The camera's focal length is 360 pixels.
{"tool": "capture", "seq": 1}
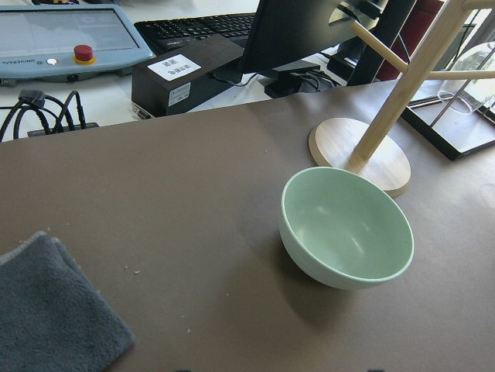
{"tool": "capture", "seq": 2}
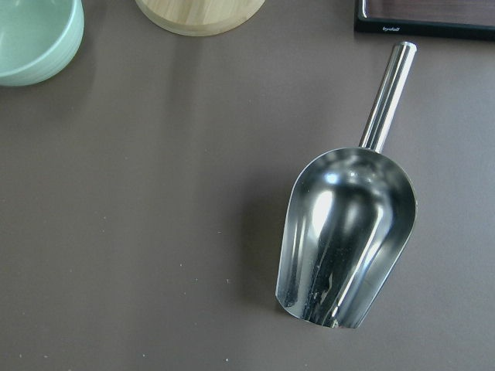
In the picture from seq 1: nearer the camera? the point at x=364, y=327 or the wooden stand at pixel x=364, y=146 the point at x=364, y=327
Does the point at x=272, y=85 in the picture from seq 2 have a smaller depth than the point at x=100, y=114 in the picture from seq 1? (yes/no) yes
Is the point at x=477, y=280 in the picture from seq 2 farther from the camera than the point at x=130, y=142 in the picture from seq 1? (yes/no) no
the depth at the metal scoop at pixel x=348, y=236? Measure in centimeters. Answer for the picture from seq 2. roughly 29.1 centimeters
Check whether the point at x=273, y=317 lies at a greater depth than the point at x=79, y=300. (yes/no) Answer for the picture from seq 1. yes
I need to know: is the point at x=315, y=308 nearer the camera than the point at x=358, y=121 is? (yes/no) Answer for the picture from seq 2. yes
